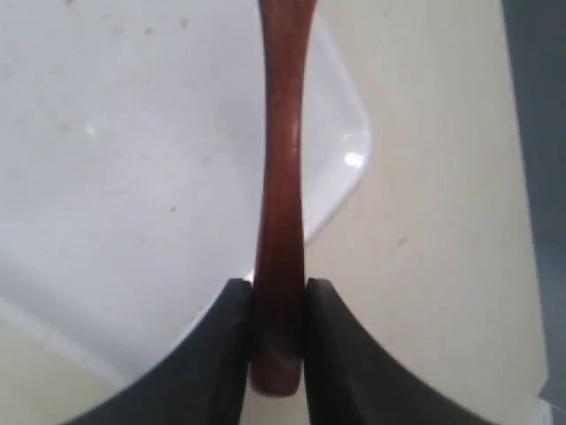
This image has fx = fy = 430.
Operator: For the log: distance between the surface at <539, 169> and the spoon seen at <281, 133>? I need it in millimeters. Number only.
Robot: 395
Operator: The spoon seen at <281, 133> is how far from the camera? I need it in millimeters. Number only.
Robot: 101
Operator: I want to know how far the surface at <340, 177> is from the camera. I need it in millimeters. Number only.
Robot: 258
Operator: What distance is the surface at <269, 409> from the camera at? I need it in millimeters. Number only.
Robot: 271
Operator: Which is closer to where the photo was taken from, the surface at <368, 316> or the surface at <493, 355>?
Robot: surface at <368, 316>
